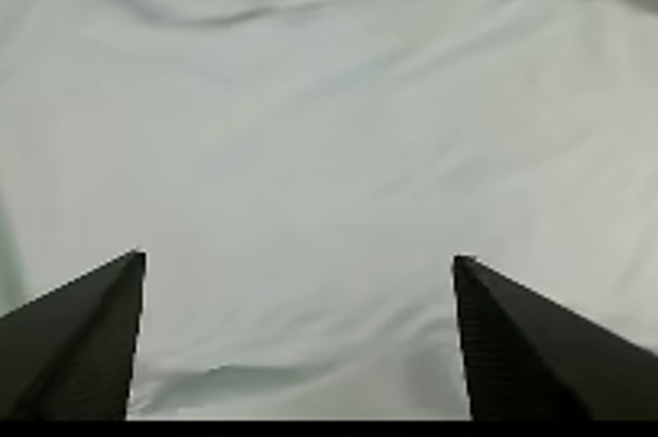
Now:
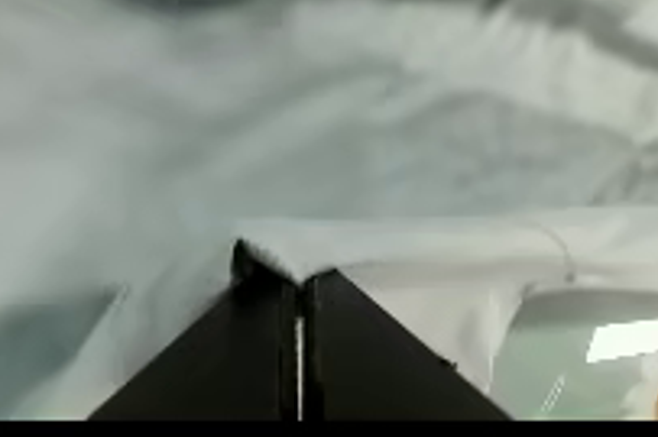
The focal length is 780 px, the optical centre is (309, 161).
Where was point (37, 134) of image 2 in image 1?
[113, 97]
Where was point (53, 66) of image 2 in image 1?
[124, 47]
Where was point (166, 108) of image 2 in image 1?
[218, 72]
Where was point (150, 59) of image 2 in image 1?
[204, 36]
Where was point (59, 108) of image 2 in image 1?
[130, 77]
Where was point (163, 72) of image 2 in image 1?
[215, 45]
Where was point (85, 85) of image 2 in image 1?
[150, 59]
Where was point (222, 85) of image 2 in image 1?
[266, 51]
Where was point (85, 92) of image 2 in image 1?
[151, 64]
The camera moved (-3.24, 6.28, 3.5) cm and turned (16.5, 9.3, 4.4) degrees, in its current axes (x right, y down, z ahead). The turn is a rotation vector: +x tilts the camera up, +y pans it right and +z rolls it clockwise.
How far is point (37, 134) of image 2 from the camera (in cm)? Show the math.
In image 1: (113, 97)
Lens distortion: small
Corrected for the turn = (113, 97) rotated by (-16.5, -9.3, -4.4) degrees = (-31, 349)
Shift in y = 349 - 134 = 215 px
Pixels from centre = 349 - 161 = 188 px
Depth = (focal length · move down - pixels from centre · move ahead) / shift = (780 · 6.28 - 188 · 3.5) / 215 = (4898.4 - 658) / 215 = 4240.4 / 215 = 19.7 cm
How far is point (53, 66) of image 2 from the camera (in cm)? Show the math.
In image 1: (124, 47)
Lens distortion: small
Corrected for the turn = (124, 47) rotated by (-16.5, -9.3, -4.4) degrees = (-18, 294)
Shift in y = 294 - 66 = 228 px
Pixels from centre = 294 - 161 = 133 px
Depth = (focal length · move down - pixels from centre · move ahead) / shift = (780 · 6.28 - 133 · 3.5) / 228 = (4898.4 - 465.5) / 228 = 4432.9 / 228 = 19.4 cm
